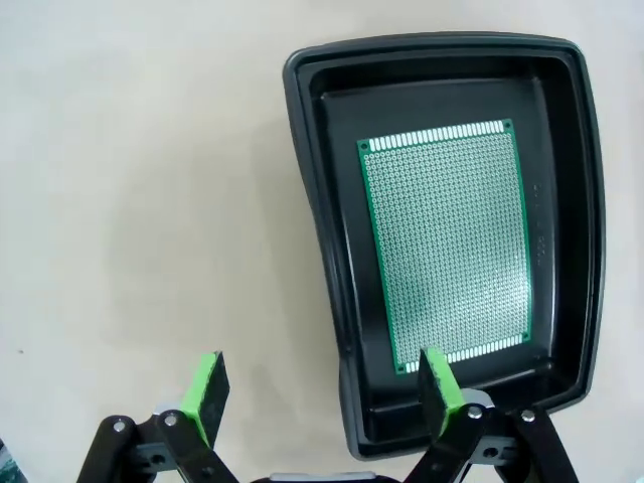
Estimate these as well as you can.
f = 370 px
Estimate the distance from the camera to the BCB. I need it in millimetres. No need to be exact. Return JSON. Answer: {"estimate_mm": 170}
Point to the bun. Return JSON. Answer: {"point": null}
